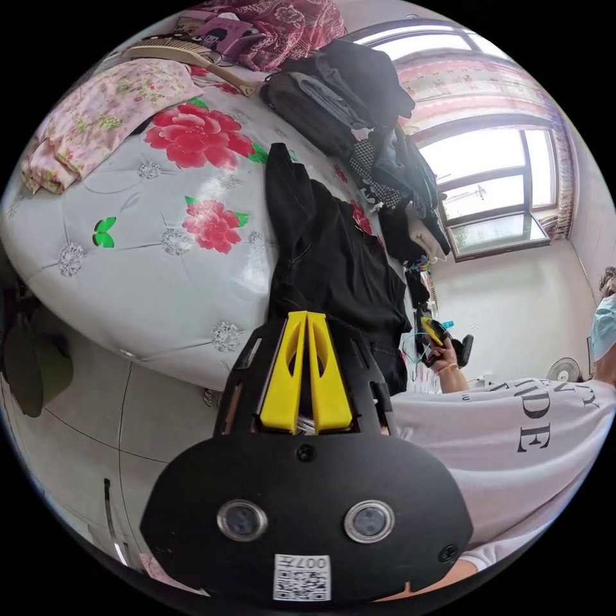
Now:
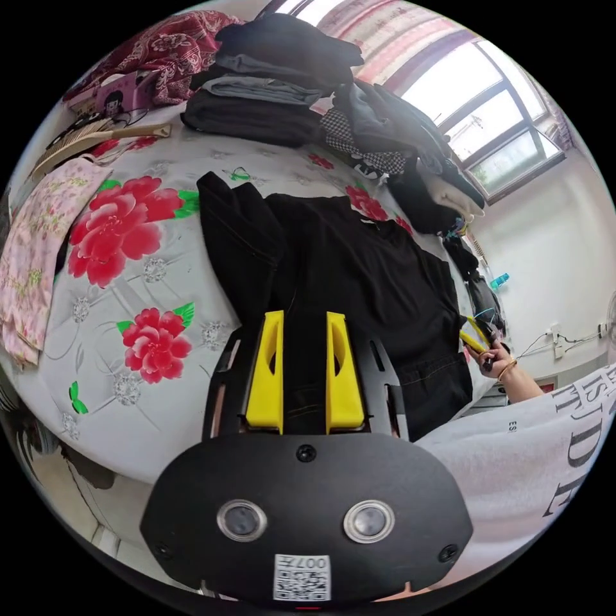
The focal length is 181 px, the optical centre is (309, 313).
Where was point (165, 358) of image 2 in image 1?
[219, 237]
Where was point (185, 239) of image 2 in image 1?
[252, 175]
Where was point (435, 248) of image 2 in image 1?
[399, 271]
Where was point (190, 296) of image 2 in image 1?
[247, 210]
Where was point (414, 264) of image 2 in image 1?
[382, 271]
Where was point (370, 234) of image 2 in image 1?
[359, 237]
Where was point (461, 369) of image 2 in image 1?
[399, 362]
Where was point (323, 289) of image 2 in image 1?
[326, 251]
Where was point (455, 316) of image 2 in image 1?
[402, 321]
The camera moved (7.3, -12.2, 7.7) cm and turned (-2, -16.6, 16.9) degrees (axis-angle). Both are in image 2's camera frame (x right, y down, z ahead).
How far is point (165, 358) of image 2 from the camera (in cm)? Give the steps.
In image 1: (219, 237)
Lens distortion: too large to triangulate
Depth ≈ 15.0 cm
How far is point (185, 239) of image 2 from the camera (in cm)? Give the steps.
In image 1: (252, 175)
Lens distortion: too large to triangulate
Depth ≈ 19.4 cm
